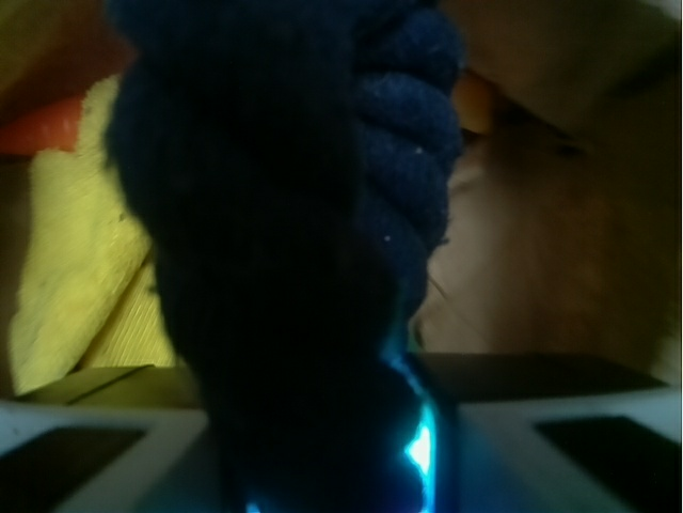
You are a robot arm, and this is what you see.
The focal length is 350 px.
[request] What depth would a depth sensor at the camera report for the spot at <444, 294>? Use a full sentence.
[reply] The scene depth at the spot at <444, 294> is 155 millimetres.
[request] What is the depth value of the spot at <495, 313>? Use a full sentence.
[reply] The spot at <495, 313> appears at a camera distance of 154 millimetres.
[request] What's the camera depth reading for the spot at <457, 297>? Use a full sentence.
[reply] The photo places the spot at <457, 297> at a depth of 155 millimetres.
